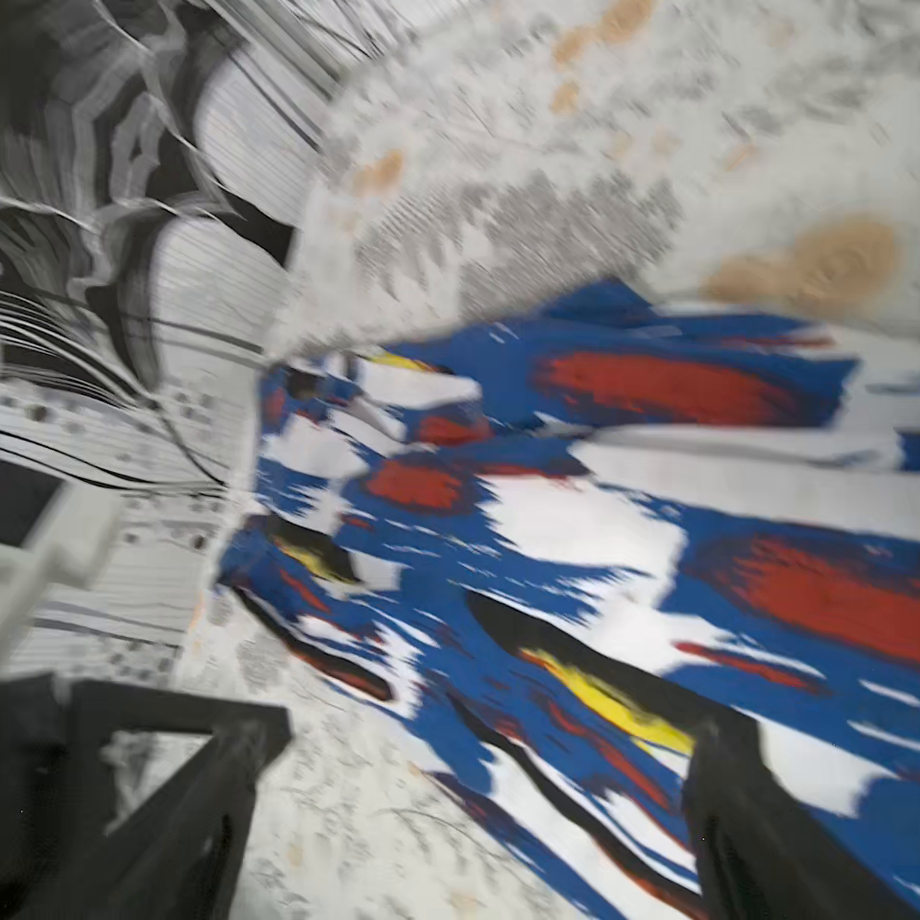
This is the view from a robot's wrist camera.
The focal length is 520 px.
Measured left/right from the fingertips, the fabric near <611, 519> sits 0.070 m to the right.
